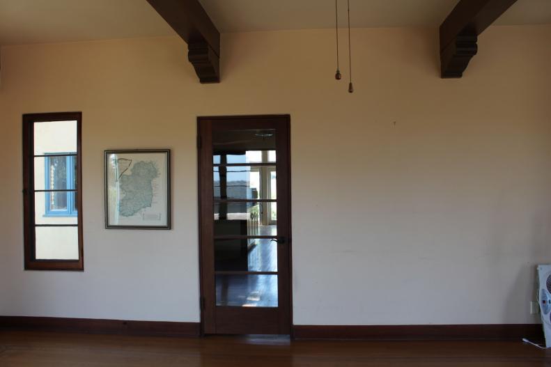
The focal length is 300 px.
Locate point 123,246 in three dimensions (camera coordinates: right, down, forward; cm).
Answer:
(-151, 62, 295)

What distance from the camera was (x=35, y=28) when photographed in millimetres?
2768

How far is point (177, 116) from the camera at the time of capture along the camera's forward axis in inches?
114

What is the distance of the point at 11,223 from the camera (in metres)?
3.07

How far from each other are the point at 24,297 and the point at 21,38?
260 centimetres

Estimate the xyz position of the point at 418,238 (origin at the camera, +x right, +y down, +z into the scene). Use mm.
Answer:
(1333, 514, 2777)

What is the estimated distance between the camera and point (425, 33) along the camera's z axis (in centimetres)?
278

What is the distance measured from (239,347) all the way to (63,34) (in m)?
3.40

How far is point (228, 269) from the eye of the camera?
2918mm

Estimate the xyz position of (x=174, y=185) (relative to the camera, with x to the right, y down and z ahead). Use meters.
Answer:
(-0.99, 0.02, 2.91)

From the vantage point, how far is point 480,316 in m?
2.74

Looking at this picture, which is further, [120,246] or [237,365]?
[120,246]

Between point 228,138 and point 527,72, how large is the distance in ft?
9.36

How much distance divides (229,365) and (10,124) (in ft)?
10.5

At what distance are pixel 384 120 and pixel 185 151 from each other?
192 centimetres

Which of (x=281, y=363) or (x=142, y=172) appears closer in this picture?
(x=281, y=363)

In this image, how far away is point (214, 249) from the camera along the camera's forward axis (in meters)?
2.91

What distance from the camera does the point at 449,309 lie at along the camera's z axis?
9.04 ft

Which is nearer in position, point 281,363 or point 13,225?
point 281,363

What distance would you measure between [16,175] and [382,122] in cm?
371

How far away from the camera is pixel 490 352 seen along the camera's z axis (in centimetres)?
254
